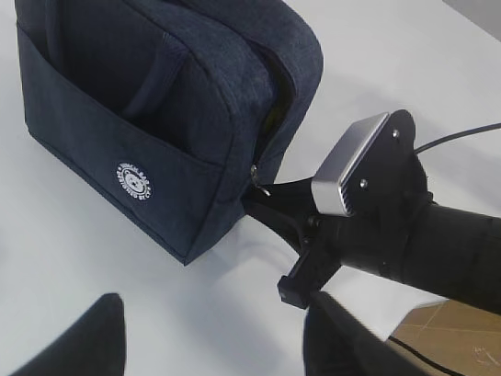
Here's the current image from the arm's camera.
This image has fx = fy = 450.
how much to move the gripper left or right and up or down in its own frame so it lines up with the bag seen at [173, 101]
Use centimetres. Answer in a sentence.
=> Aligning the claw with the bag seen at [173, 101] in the tool frame takes 2.5cm left and 3.2cm up.
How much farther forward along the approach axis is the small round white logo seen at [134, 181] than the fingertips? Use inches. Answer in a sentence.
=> Moving straight along its axis, the tool tip reaches the level of the small round white logo seen at [134, 181] after 9.4in.
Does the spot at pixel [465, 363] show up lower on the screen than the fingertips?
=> Yes.
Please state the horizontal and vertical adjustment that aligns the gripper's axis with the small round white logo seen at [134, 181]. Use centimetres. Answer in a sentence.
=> In the gripper's own frame, pointing the fingers straight at the small round white logo seen at [134, 181] calls for a shift of 6.1cm left and 3.8cm down.
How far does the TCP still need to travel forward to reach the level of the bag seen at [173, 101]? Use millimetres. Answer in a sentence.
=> In the gripper's forward direction, the gap from the tips to the bag seen at [173, 101] measures 189mm.
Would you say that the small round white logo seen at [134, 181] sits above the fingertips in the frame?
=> Yes.
